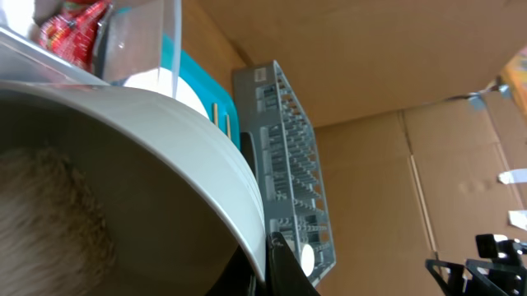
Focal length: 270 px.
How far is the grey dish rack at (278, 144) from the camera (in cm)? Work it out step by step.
Physical size ≈ 40.8 cm
Edges: (264, 65), (299, 259)
Size in the image = √((299 − 264)² + (259 − 65)²) = 197 px
Distance from the camera = focal length × physical size / size in the image = 270 × 40.8 / 197 = 55.9 cm
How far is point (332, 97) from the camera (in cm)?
96.7
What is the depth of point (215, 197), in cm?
6.3
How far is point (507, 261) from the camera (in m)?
0.44
